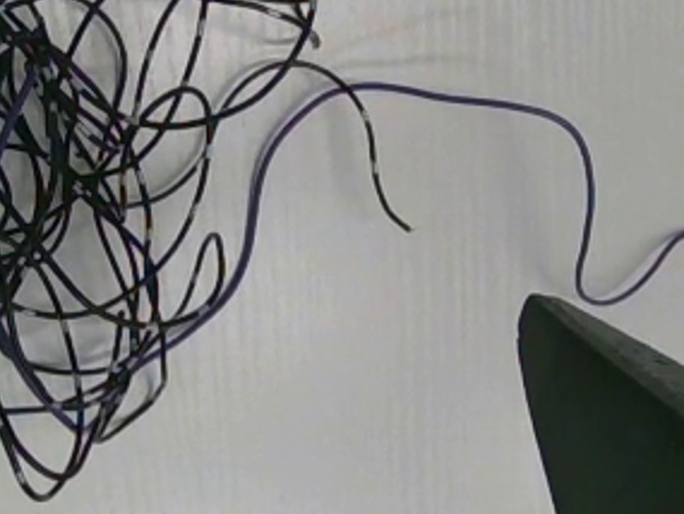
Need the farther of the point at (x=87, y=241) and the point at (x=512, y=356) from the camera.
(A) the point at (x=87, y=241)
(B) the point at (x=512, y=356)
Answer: (B)
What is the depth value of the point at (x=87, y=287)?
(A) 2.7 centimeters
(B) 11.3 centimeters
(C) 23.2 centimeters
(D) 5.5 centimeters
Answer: (C)
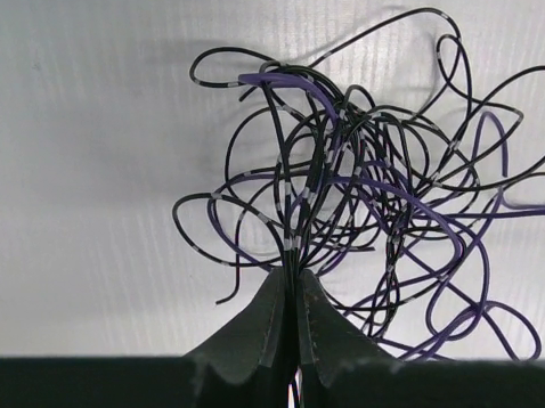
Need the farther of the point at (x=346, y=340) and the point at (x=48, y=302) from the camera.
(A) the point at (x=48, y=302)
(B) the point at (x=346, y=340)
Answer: (A)
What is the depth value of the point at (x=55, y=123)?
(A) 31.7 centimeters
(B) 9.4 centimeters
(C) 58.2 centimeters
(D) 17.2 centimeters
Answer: (D)
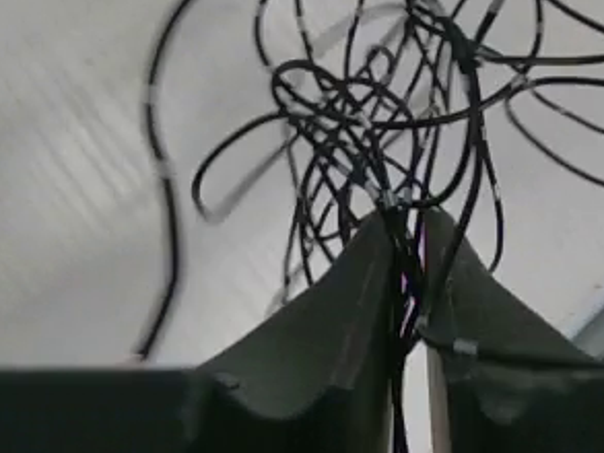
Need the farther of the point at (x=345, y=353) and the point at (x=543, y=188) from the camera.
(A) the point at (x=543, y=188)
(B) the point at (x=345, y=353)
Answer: (A)
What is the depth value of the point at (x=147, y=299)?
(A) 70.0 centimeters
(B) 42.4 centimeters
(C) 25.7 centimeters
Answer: (C)
